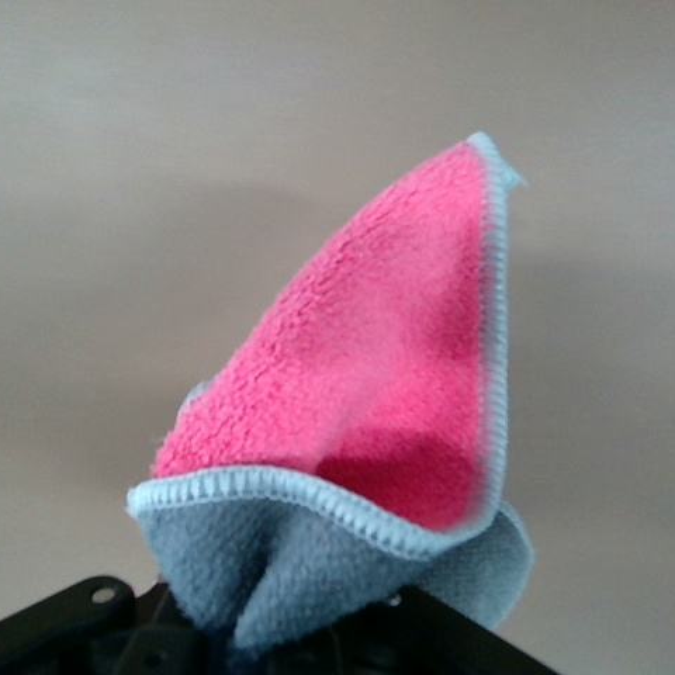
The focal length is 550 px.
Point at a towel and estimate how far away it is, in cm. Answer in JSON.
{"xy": [267, 506], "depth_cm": 10.0}
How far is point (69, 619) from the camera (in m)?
0.101
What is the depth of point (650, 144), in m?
0.272
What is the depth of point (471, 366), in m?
0.123
